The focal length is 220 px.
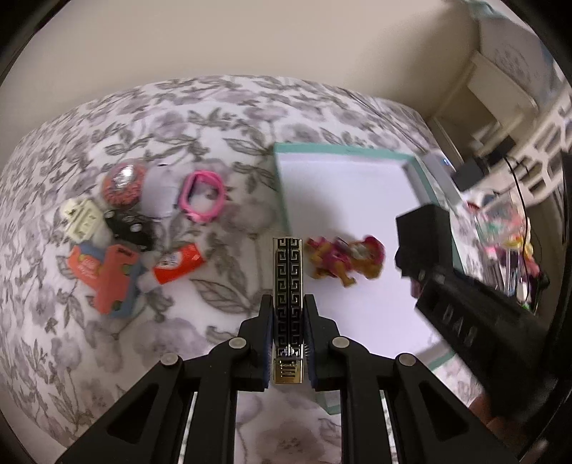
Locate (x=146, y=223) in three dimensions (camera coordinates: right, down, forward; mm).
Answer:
(-137, -22, 186)

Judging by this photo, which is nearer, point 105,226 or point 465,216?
point 105,226

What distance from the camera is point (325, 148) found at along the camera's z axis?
261 millimetres

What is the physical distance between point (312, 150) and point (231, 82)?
25.4 cm

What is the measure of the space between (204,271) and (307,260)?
0.341ft

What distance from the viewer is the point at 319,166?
0.904ft

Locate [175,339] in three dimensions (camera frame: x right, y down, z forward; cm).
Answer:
(-10.4, 9.0, 17.7)

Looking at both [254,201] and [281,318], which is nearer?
[281,318]

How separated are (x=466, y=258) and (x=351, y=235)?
0.749 feet

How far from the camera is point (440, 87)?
360mm

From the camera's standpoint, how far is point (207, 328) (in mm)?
187

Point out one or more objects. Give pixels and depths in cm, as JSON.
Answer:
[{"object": "teal-rimmed tray", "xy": [280, 186], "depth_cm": 22.1}, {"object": "grey floral cloth", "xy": [222, 150], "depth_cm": 26.5}, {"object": "slim gold-and-black patterned lighter", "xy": [288, 271], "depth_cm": 10.8}]

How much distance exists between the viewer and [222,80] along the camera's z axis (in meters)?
0.336

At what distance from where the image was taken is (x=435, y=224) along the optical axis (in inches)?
4.93

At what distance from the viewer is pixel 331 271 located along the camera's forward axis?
0.207 m

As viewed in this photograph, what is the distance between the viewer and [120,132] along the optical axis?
10.08 inches

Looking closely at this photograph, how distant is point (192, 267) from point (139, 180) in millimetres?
127

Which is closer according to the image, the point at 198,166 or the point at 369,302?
the point at 369,302
